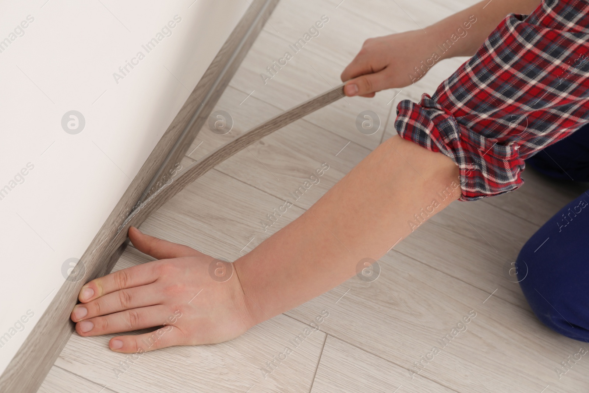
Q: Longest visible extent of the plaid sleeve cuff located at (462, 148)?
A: Roughly 6 inches.
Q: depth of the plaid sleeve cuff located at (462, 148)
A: Roughly 24 inches.
